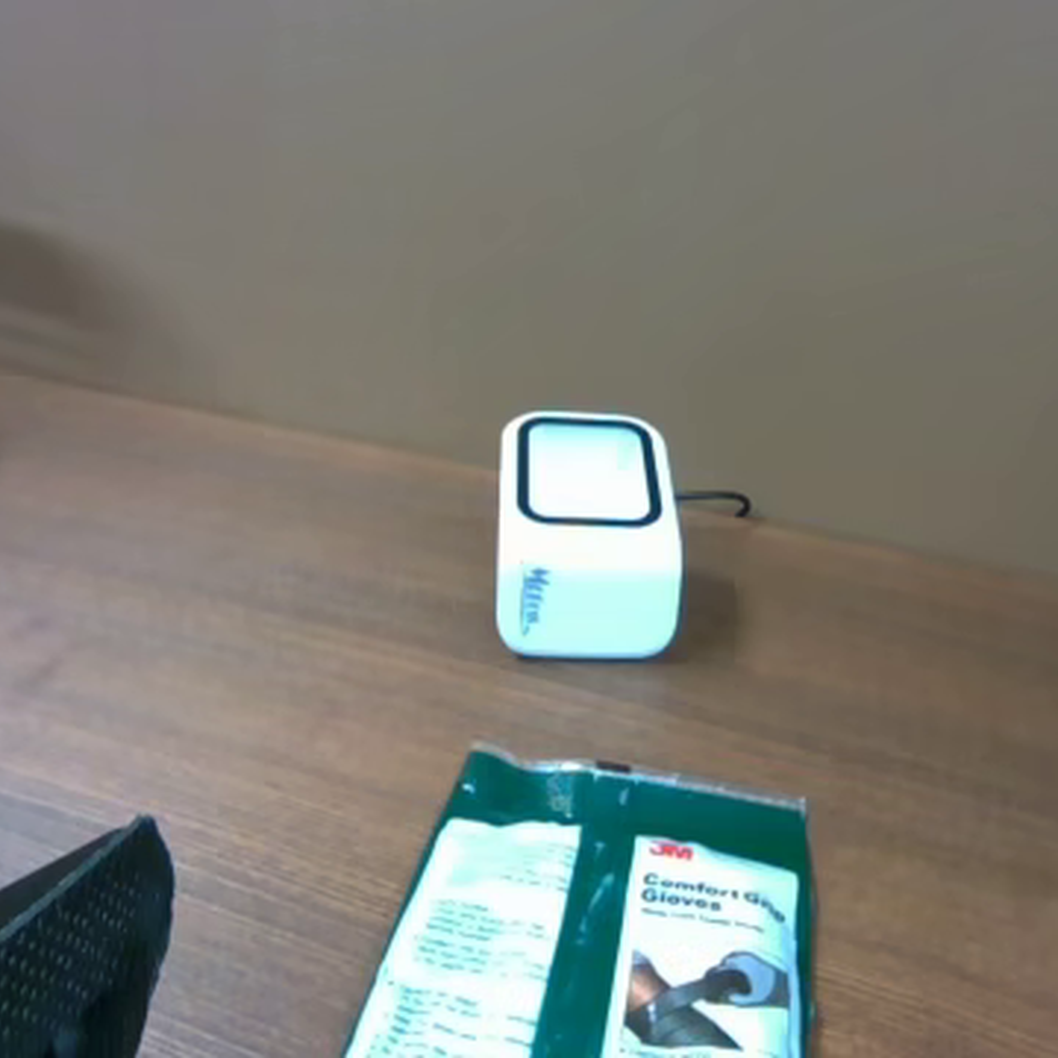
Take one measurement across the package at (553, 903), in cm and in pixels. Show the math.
Physical size ≈ 14.0 cm
Edges: (407, 903), (812, 903)
Apparent size = 812 - 407 = 405 px
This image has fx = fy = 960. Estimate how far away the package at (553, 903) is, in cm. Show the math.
Distance = focal length × physical size / apparent size = 960 × 14.0 / 405 = 33.2 cm
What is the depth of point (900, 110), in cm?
52.3
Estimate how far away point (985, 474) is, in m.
0.590
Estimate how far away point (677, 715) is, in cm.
43.4
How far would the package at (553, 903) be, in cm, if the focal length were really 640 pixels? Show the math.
Distance = focal length × physical size / apparent size = 640 × 14.0 / 405 = 22.1 cm
